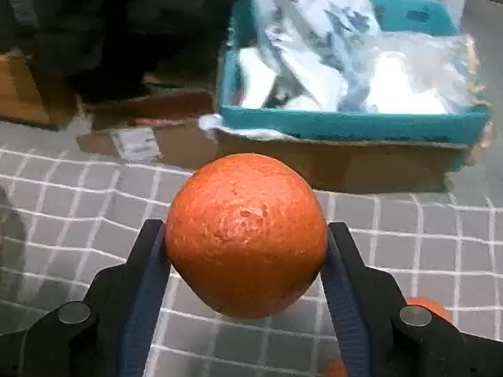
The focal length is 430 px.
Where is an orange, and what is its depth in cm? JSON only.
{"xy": [245, 224], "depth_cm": 10.0}
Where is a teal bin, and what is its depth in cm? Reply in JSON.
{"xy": [400, 13], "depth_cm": 67.2}
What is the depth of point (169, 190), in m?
0.395
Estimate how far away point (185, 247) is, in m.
0.105
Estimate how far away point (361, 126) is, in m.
0.511
